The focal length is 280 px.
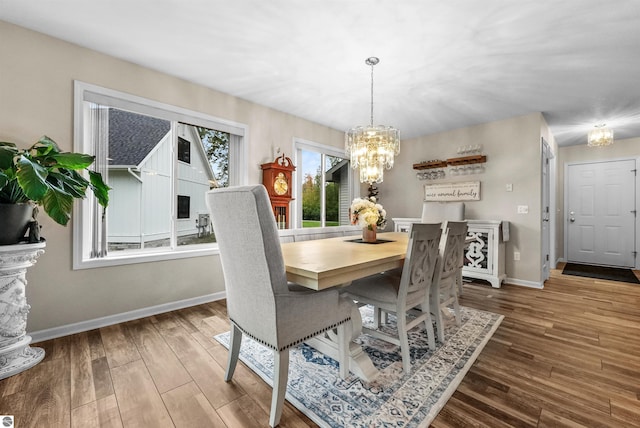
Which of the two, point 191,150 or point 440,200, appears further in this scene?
point 440,200

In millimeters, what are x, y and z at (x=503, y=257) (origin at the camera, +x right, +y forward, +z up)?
(2634, 4035, -624)

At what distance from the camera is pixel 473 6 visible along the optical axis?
1.87 meters

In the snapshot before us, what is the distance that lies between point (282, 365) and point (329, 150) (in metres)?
3.82

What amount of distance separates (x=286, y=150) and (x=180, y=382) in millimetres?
3046

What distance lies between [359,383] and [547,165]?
463 centimetres

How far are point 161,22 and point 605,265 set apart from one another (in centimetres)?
764

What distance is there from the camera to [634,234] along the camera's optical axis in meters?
4.96

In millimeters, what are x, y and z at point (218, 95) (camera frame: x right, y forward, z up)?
(-1196, 3312, 1396)

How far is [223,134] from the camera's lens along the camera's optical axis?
11.6 feet

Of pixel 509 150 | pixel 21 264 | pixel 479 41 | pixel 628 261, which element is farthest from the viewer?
pixel 628 261

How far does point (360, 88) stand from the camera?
10.4 ft

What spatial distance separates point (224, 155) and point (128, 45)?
1.41 metres

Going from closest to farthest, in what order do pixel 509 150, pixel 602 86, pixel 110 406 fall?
pixel 110 406, pixel 602 86, pixel 509 150

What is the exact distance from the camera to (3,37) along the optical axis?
6.89 ft

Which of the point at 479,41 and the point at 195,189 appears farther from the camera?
the point at 195,189

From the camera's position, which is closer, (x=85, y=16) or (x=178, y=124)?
(x=85, y=16)

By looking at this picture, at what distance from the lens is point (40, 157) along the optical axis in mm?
1881

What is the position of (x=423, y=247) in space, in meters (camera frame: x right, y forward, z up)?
(0.70, 1.89, -0.23)

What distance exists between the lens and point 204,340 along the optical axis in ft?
7.46

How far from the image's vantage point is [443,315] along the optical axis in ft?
8.95

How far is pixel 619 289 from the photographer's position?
3.77 m

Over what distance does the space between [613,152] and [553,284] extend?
316cm
